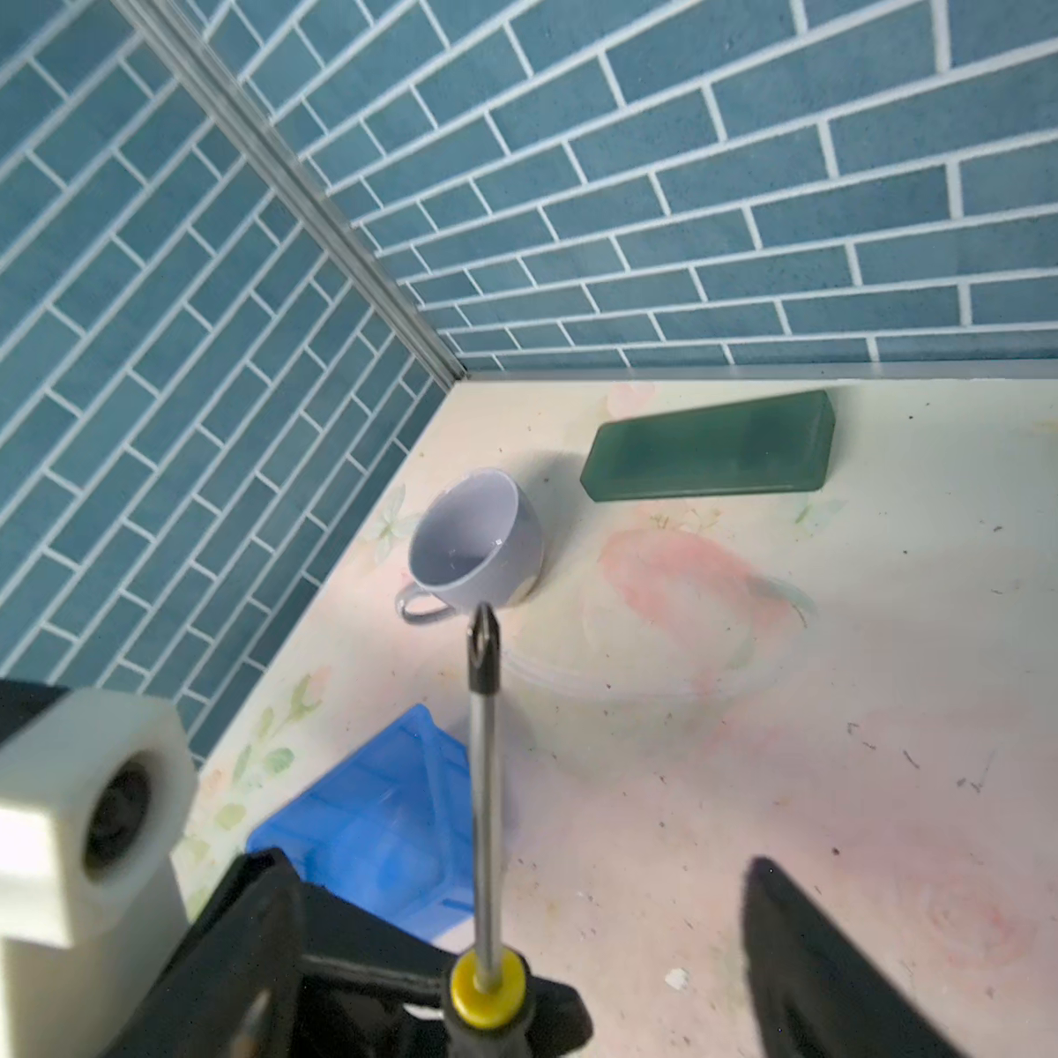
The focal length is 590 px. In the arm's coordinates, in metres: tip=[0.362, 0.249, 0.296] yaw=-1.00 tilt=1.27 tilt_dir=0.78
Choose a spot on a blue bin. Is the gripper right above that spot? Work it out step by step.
Blue bin: pixel (375, 825)
Spot straight below the gripper: (846, 1046)
Gap right in the picture ≈ -0.311 m
Gap up in the picture ≈ 0.151 m
Picture right, in the arm's axes = (cos(yaw), sin(yaw)) = (cos(-1.00), sin(-1.00)) = (0.540, -0.841)
Picture up, in the arm's axes = (-sin(yaw), cos(yaw)) = (0.841, 0.540)
Move = gap right × picture right + gap up × picture up = -0.311 × (0.540, -0.841) + 0.151 × (0.841, 0.540) = (-0.041, 0.343) m
New position = tip + move = (0.362, 0.249) + (-0.041, 0.343) = (0.321, 0.592) m
Distance to move = √((-0.041)² + 0.343²) = 0.345 m
Lined up (within 0.02 m)? 0.345 ≥ 0.02, so no
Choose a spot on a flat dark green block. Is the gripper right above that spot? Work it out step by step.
Flat dark green block: pixel (710, 443)
Spot straight below the gripper: (846, 1046)
Gap right in the picture ≈ 0.032 m, ignoring height (the point only appears left of the landing spot because of the viewpoint)
Gap up in the picture ≈ 0.357 m
Picture right, in the arm's axes = (cos(yaw), sin(yaw)) = (cos(-1.00), sin(-1.00)) = (0.540, -0.841)
Picture up, in the arm's axes = (-sin(yaw), cos(yaw)) = (0.841, 0.540)
Move = gap right × picture right + gap up × picture up = 0.032 × (0.540, -0.841) + 0.357 × (0.841, 0.540) = (0.318, 0.166) m
New position = tip + move = (0.362, 0.249) + (0.318, 0.166) = (0.680, 0.415) m
Distance to move = √(0.318² + 0.166²) = 0.359 m
Lined up (within 0.02 m)? 0.359 ≥ 0.02, so no
